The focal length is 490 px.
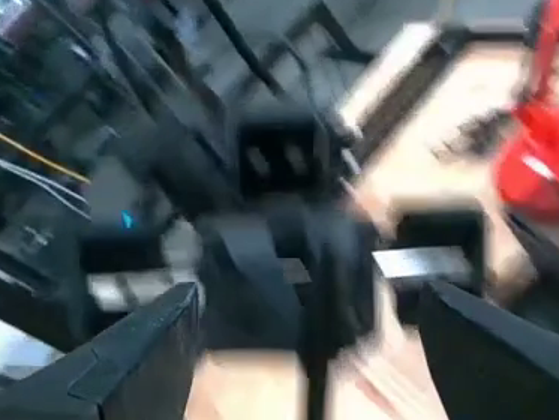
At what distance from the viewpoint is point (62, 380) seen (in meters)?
0.062

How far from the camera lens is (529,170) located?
0.540 m

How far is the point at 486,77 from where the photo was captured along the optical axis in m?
0.719

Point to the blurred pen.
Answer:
(313, 387)

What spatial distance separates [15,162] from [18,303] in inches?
104.68

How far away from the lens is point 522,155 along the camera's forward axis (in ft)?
1.837

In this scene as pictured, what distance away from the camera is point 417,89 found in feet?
2.617

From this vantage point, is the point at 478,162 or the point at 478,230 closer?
the point at 478,230

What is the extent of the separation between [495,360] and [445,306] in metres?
0.016

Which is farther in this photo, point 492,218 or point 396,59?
point 396,59

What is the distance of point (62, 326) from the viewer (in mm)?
632

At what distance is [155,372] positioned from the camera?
7.5cm

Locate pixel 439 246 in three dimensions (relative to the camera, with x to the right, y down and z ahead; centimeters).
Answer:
(7.4, 1.7, 22.6)

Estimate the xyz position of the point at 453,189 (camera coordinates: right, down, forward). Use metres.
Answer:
(0.223, -0.026, 0.631)

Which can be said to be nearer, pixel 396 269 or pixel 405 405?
pixel 396 269

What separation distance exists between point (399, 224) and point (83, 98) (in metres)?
3.527

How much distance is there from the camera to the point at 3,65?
3076 millimetres

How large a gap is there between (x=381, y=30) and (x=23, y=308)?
2.702 m
